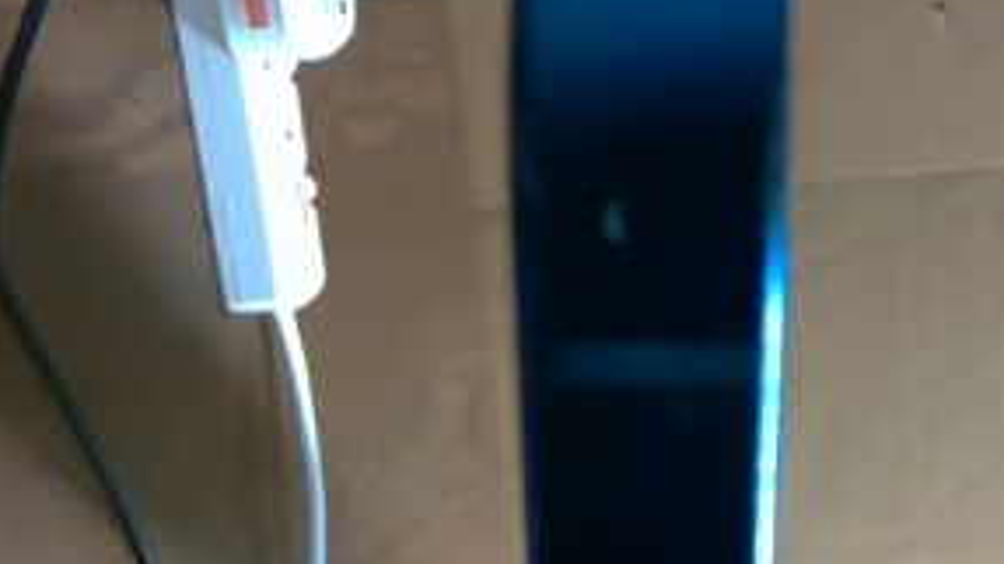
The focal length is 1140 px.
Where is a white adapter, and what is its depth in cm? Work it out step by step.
Position in the image: (264, 12)
Edge pixels: (187, 76), (342, 48)
Span in pixels = √((342 - 187)² + (76 - 48)²) = 158 px
Actual span ≈ 6.0 cm
Distance = focal length · actual span / span in pixels = 1140 · 6.0 / 158 = 43.3 cm
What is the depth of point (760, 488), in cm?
5.4
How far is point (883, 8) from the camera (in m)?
0.825
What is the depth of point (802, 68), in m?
0.841
